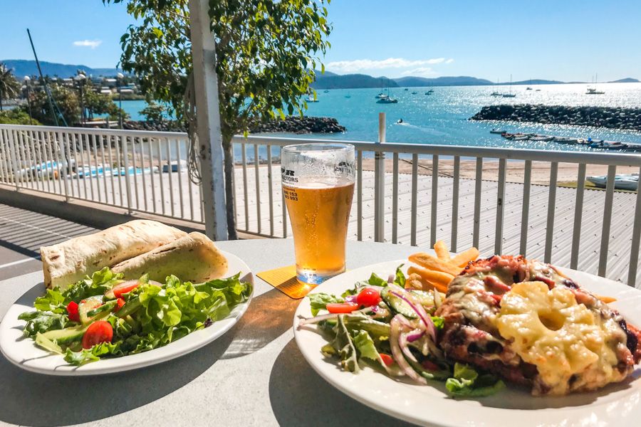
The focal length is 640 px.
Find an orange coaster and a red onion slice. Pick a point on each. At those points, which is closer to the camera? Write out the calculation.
Orange coaster: at (286, 282), depth ~ 70.6 cm
Red onion slice: at (400, 354), depth ~ 48.4 cm
Comparison: 48.4 < 70.6
Closer: red onion slice
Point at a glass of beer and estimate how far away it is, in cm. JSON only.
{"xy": [319, 205], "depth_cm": 66.2}
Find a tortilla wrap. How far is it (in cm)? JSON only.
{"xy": [102, 250], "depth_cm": 65.5}
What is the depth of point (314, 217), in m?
0.667
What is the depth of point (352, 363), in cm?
47.4
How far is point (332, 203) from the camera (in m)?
0.665
